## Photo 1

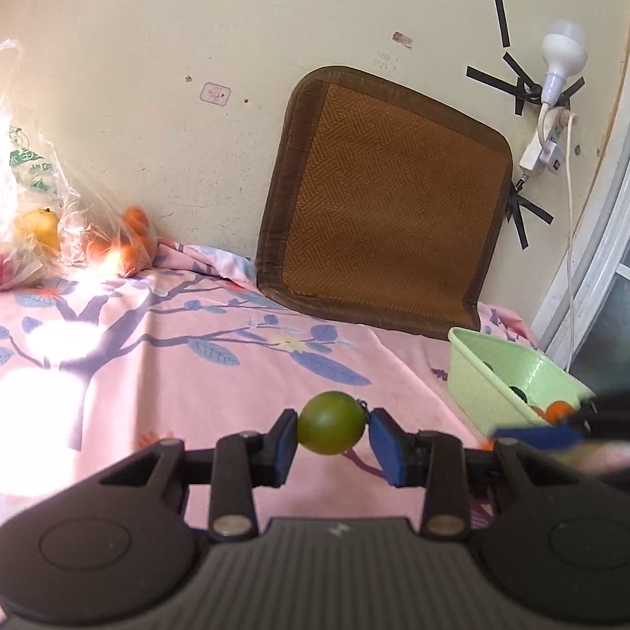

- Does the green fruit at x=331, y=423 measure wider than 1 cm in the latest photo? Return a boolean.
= True
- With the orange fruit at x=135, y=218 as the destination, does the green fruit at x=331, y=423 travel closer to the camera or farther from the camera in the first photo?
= farther
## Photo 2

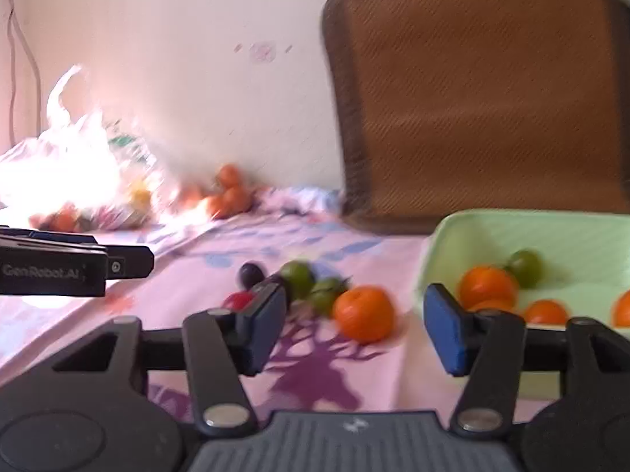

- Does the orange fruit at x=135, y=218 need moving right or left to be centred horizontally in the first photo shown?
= right
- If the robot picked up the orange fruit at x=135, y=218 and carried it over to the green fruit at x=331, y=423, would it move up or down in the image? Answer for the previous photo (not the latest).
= down
